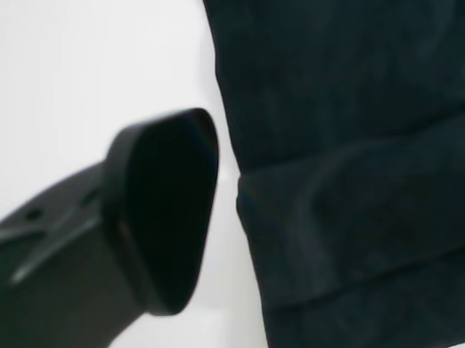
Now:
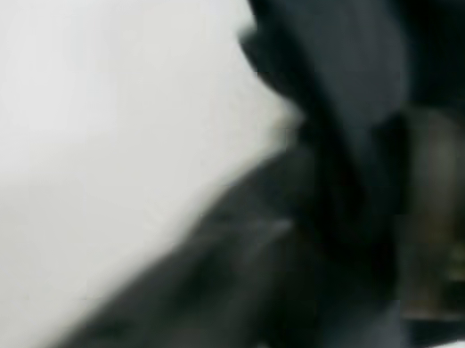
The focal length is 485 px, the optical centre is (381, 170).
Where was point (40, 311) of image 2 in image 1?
out of view
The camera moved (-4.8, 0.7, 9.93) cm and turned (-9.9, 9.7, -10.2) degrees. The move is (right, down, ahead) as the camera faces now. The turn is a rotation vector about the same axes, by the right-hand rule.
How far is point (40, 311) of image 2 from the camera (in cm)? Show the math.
Match in image 1: out of view, so can't triangulate
Depth by eye ≈ 11.3 cm
